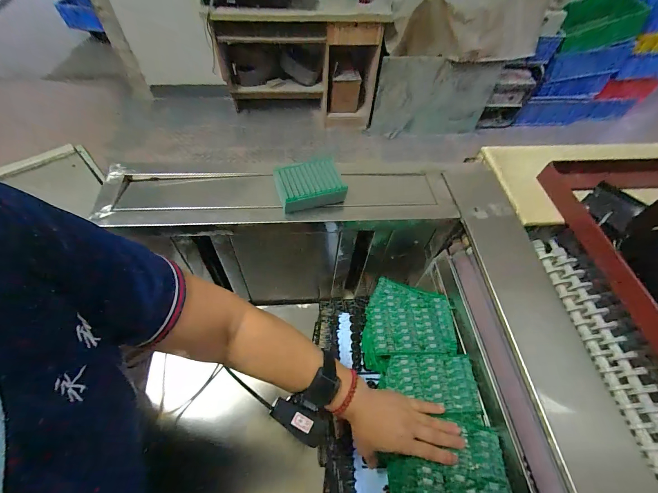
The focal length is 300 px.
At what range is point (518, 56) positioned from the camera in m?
2.175

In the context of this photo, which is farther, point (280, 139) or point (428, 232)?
point (280, 139)

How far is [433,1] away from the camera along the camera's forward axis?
165.5 centimetres

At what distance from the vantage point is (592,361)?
1.529 ft

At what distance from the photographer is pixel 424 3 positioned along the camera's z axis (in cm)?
168.5

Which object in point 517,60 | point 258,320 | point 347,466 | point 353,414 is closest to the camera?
point 258,320

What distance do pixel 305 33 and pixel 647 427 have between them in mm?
2291

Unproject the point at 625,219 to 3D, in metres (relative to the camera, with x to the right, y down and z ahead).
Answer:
(0.504, -0.046, 0.518)

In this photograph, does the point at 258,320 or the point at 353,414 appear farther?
the point at 353,414

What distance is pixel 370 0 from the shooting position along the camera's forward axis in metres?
2.203

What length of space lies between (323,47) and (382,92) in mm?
585

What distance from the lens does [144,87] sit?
91.63 inches

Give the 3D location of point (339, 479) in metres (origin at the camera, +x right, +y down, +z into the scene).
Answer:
(0.017, 0.400, 0.522)

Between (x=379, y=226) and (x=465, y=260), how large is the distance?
0.176 metres

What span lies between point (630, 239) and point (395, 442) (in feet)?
1.655

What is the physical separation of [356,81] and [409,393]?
7.279 ft

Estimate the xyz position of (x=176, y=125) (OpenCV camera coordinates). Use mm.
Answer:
(-1167, -926, 2326)

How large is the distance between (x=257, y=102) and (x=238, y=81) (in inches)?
7.40

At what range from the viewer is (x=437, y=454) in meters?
0.427

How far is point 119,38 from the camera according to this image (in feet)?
6.867

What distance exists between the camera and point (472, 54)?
6.754 ft

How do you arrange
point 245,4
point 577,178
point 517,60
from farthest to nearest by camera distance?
point 517,60
point 245,4
point 577,178

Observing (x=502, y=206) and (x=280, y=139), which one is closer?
(x=502, y=206)
